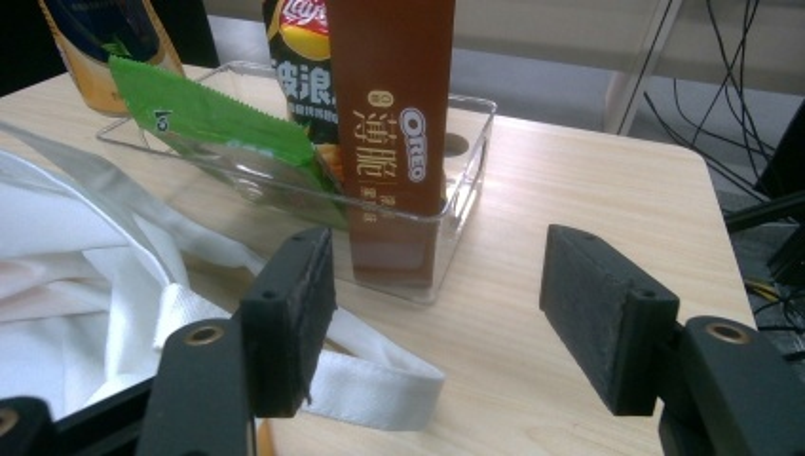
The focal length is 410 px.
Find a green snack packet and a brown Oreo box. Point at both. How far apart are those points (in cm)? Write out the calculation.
Green snack packet: pixel (247, 147), depth ~ 20.7 cm
Brown Oreo box: pixel (390, 35), depth ~ 17.0 cm
Difference in the image plane ~ 8.2 cm
Depth difference = 20.7 - 17.0 = 3.7 cm
Total distance = sqrt(difference in the image plane**2 + depth difference**2) = sqrt(8.2**2 + 3.7**2) = 9.0 cm
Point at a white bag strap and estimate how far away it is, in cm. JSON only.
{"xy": [376, 388], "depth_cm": 15.5}
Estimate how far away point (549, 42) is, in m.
1.413
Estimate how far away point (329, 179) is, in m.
0.229
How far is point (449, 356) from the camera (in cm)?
24.7
